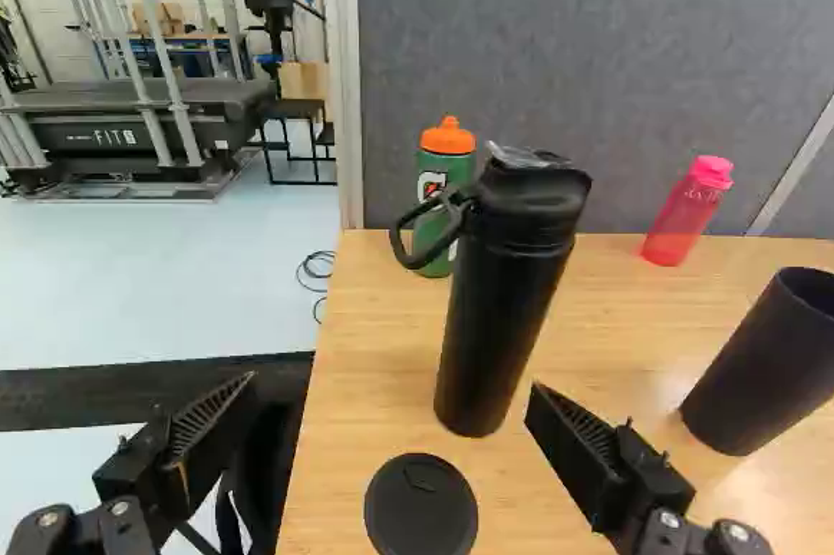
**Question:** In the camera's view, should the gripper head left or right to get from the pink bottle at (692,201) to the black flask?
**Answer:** left

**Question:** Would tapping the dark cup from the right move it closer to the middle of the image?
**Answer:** yes

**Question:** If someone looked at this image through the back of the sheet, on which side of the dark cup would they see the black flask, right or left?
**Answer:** right

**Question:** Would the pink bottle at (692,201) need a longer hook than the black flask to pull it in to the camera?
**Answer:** yes

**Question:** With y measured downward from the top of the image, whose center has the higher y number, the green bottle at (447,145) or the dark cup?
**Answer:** the dark cup

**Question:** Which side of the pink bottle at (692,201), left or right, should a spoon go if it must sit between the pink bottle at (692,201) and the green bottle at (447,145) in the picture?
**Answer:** left

